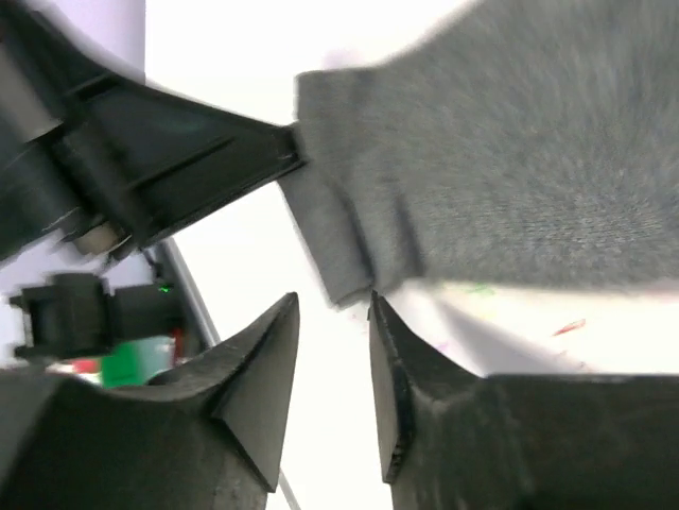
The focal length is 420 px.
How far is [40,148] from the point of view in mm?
143

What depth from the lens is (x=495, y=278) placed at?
0.454ft

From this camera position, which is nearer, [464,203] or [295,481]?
[464,203]

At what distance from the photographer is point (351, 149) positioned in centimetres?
19.2

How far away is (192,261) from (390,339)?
15.18 inches

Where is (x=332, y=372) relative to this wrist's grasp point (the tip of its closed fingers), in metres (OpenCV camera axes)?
(-0.003, 0.047, 0.078)

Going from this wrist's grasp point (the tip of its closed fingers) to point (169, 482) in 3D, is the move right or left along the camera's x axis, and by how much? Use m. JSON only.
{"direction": "left", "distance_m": 0.019}

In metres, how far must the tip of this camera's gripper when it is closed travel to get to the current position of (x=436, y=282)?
0.041

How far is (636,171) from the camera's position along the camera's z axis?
0.337 feet

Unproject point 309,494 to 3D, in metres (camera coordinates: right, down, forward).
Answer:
(-0.025, 0.153, 0.263)

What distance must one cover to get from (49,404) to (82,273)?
45.4 cm

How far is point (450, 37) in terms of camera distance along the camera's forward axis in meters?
0.146

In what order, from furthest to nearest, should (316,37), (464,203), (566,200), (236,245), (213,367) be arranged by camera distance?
(236,245) > (316,37) > (464,203) > (566,200) > (213,367)

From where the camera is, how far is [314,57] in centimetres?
21.7

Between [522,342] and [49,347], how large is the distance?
1.362 feet

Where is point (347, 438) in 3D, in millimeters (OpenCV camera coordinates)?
(0, 98, 220)

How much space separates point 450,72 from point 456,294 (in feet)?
0.260

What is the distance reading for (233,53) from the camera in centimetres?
30.5

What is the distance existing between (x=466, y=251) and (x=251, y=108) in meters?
0.201

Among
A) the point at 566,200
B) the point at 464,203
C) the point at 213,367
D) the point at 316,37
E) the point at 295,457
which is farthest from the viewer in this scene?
the point at 295,457

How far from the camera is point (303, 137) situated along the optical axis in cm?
19.0

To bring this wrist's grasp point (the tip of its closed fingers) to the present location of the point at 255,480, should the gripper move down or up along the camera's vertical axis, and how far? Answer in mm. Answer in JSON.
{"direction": "down", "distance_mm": 32}

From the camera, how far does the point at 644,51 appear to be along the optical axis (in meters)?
0.099

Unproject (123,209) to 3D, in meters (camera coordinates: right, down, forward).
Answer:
(-0.083, -0.016, 0.154)

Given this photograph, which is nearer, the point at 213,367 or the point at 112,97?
the point at 213,367

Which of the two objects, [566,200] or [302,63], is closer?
[566,200]

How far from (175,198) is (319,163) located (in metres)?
0.065
